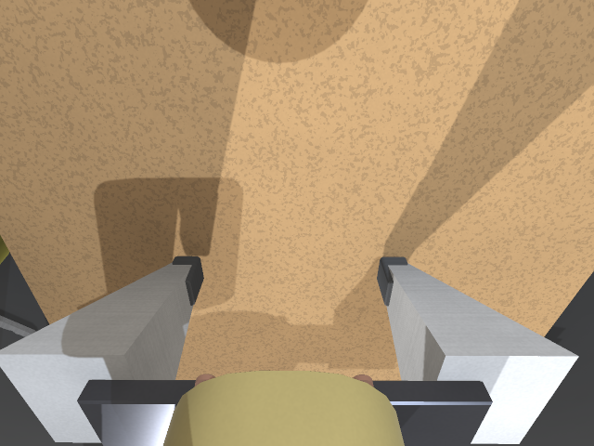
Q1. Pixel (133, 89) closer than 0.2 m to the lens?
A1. yes

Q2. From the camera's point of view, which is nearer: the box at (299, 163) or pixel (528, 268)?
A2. The box at (299, 163) is closest.

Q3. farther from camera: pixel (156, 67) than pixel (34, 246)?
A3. no

